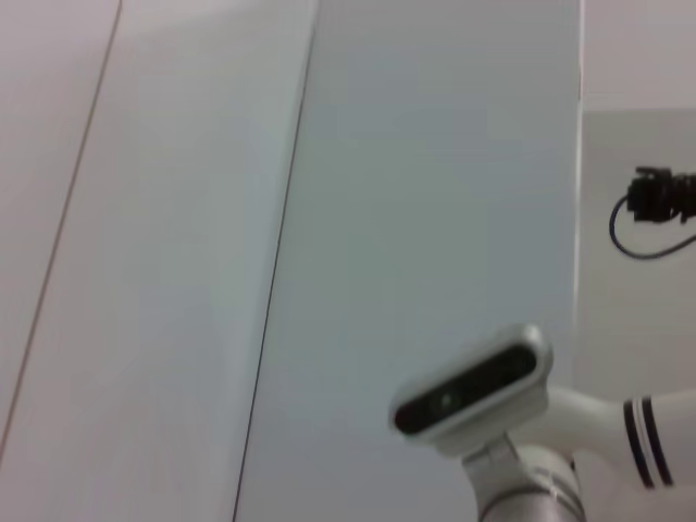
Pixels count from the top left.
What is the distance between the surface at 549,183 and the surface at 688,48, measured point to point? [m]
~1.496 meters
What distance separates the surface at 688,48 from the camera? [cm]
~201.5 centimeters
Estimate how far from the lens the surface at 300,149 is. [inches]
~38.4 inches
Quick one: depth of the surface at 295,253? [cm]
~92.3 centimeters
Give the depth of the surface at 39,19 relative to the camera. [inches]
~19.9 inches
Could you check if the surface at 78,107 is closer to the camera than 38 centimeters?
No
